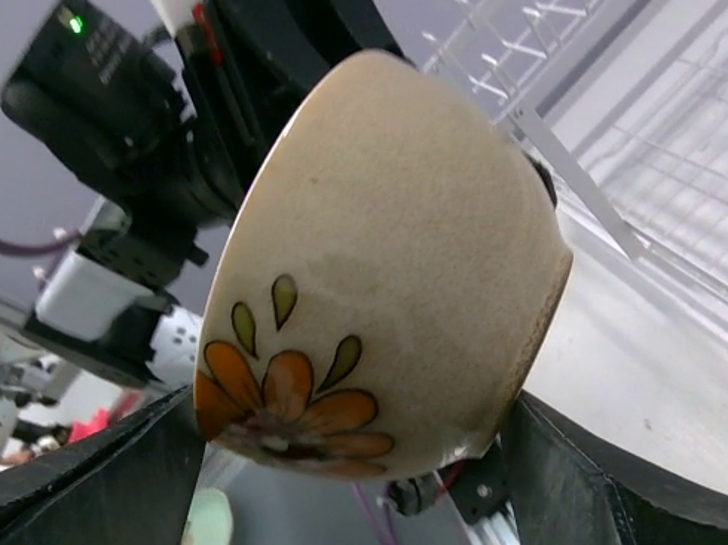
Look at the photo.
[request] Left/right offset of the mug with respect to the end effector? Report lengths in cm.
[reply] 0.9 to the right
